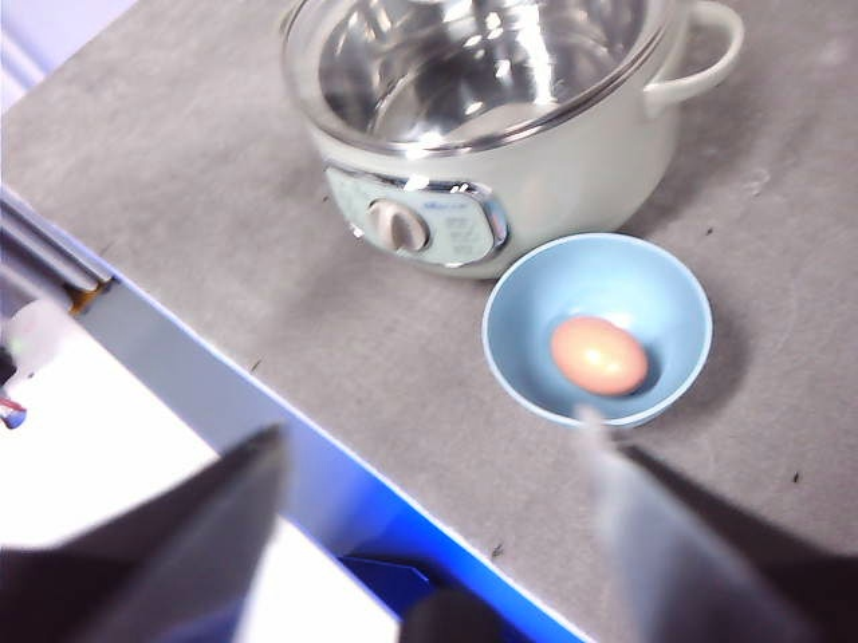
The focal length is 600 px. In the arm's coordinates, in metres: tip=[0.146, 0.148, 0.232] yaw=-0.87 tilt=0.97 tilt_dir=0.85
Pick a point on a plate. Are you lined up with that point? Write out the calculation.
Plate: at (516, 362)
Where the gripper would land if lowered straight down: (529, 601)
Offset right in the picture ~ 0.005 m (measured in the arm's xy plane; from this camera angle, the point appears left of the landing spot)
Offset up in the picture ~ 0.125 m
Picture right, in the arm's axes = (cos(yaw), sin(yaw)) = (cos(-0.87), sin(-0.87)) = (0.645, -0.764)
Picture up, in the arm's axes = (-sin(yaw), cos(yaw)) = (0.764, 0.645)
Move = offset right * picture right + offset up * picture up = 0.005 * (0.645, -0.764) + 0.125 * (0.764, 0.645) = (0.099, 0.077) m
New position = tip + move = (0.146, 0.148) + (0.099, 0.077) = (0.245, 0.225) m
Length of the move = sqrt(0.099**2 + 0.077**2) = 0.125 m
Lined up (within 0.02 m)? 0.125 >= 0.02, so no
